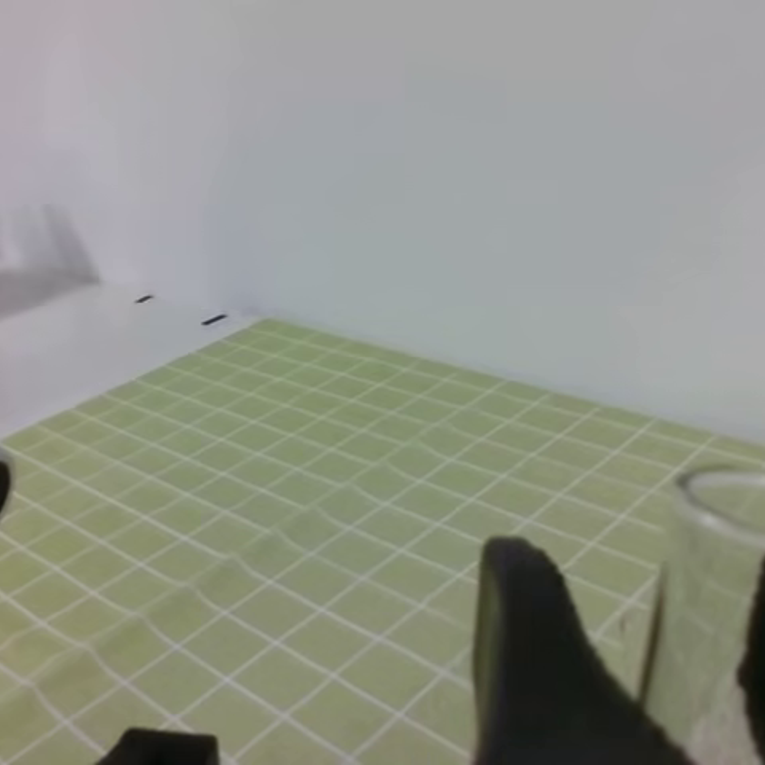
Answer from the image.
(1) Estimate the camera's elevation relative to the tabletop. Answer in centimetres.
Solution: about 36.1 cm
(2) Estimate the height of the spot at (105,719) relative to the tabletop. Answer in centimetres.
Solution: about 0.0 cm
